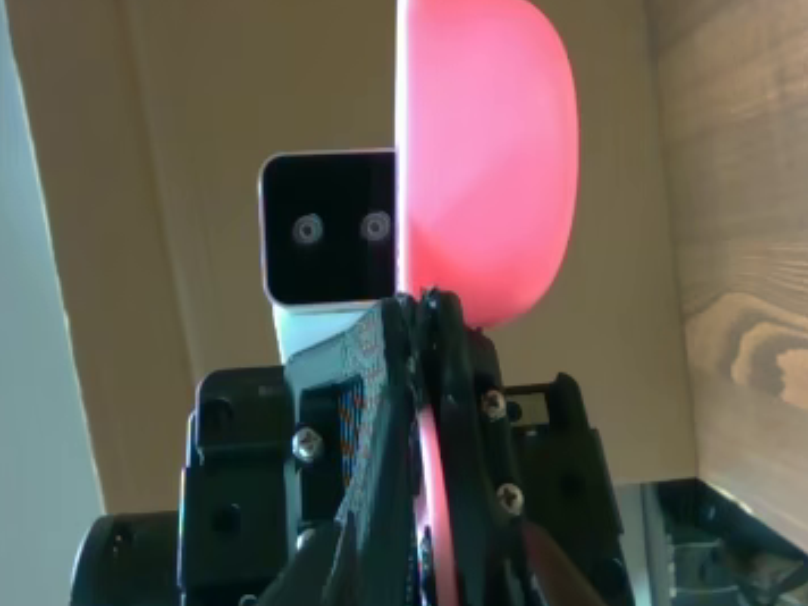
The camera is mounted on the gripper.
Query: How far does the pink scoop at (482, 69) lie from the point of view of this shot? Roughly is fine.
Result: approximately 13 centimeters
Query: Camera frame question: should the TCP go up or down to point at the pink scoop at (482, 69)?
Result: up
